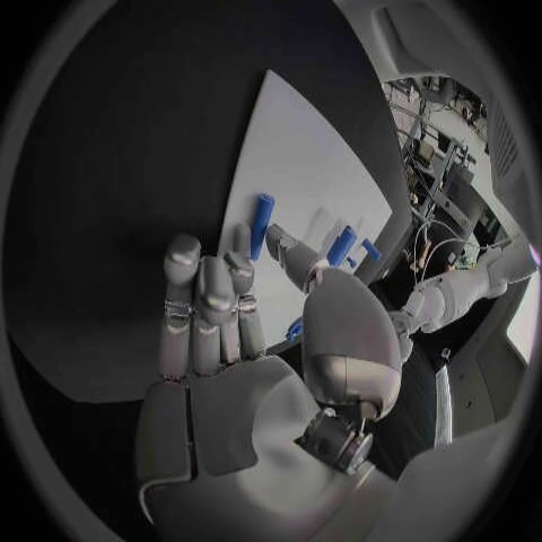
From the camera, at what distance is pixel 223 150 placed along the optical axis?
0.09 metres

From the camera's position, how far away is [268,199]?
4.81 inches

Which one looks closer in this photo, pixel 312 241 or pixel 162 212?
pixel 162 212

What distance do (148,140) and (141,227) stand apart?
0.176 feet

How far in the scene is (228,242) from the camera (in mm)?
139

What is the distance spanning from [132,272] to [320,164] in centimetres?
19.8

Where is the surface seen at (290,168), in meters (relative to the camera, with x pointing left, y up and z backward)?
(-0.021, 0.072, -0.123)

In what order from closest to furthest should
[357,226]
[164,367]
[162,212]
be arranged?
1. [164,367]
2. [162,212]
3. [357,226]

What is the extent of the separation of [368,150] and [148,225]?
0.25 m

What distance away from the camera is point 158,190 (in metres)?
0.09

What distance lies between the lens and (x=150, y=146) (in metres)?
0.07

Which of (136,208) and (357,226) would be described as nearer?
(136,208)

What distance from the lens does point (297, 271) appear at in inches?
3.97

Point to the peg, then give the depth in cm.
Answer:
(262, 210), 12.5 cm

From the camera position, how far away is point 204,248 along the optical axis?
0.14 metres

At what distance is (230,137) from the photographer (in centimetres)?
9.1

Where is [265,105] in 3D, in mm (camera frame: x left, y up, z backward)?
(1, 92, -83)

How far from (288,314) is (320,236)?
0.526 feet
